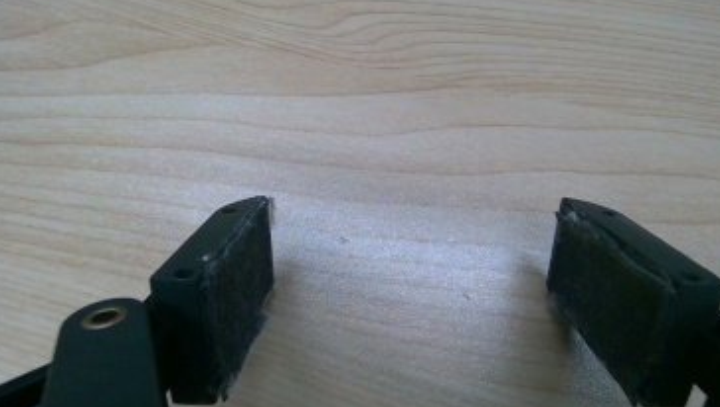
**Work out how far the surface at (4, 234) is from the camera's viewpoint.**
11.3 centimeters

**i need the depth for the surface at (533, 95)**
13.0 centimeters

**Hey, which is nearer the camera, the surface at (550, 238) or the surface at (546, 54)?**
the surface at (550, 238)

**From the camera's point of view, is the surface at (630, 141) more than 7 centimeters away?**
yep

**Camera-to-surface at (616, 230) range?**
7.2 centimeters

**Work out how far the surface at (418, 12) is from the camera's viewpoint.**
15.1 centimeters

